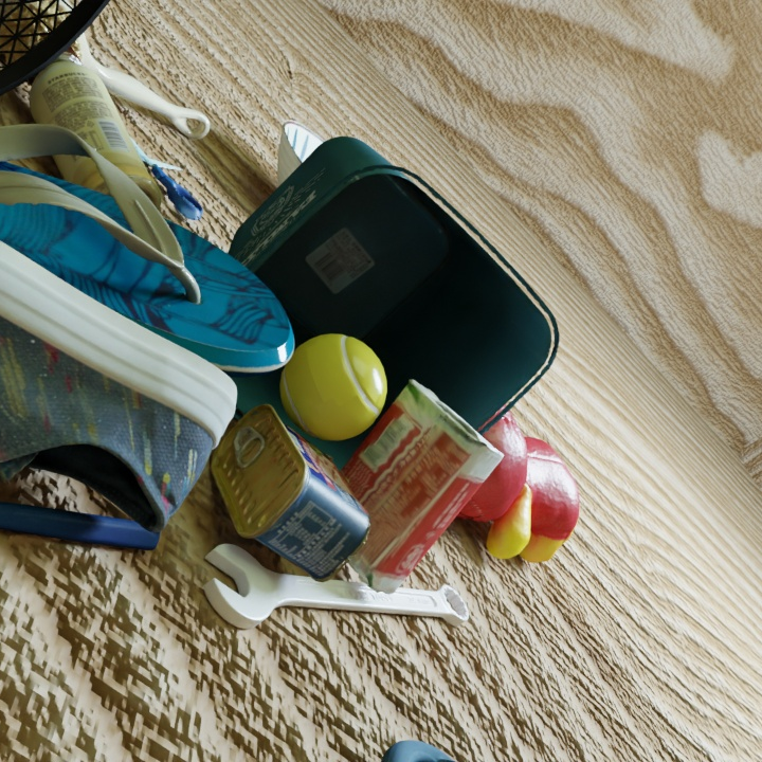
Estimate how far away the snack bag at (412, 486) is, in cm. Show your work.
Edge pixels: (465, 420), (350, 566)
Actual size across the view ≈ 11.6 cm
Size in the image = √((465 − 350)² + (566 − 420)²) = 186 px
Focal length ≈ 970 px
Depth = focal length × actual size / size in the image = 970 × 11.6 / 186 = 60.5 cm
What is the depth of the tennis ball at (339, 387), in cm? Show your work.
Edge pixels: (279, 387), (387, 387)
Actual size across the view ≈ 6.6 cm
Size in the image = 387 − 279 = 108 px
Depth = focal length × actual size / size in the image = 970 × 6.6 / 108 = 59.3 cm
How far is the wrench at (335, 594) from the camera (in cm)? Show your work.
Edge pixels: (206, 561), (469, 613)
Actual size across the view ≈ 16.4 cm
Size in the image = √((469 − 206)² + (613 − 561)²) = 268 px
Depth = focal length × actual size / size in the image = 970 × 16.4 / 268 = 59.4 cm
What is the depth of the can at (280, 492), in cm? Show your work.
Edge pixels: (221, 440), (349, 557)
Actual size across the view ≈ 9.9 cm
Size in the image = √((349 − 221)² + (557 − 440)²) = 173 px
Depth = focal length × actual size / size in the image = 970 × 9.9 / 173 = 55.5 cm
